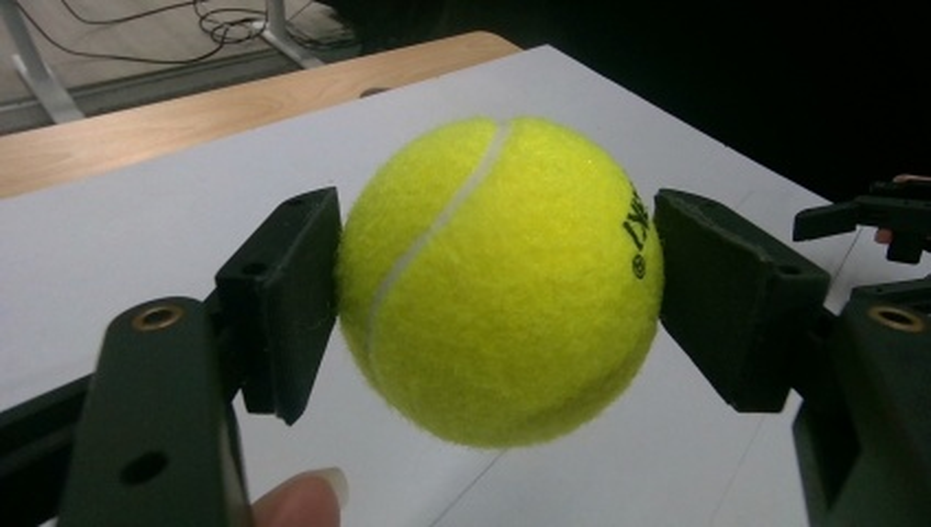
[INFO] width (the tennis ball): 2.6 inches
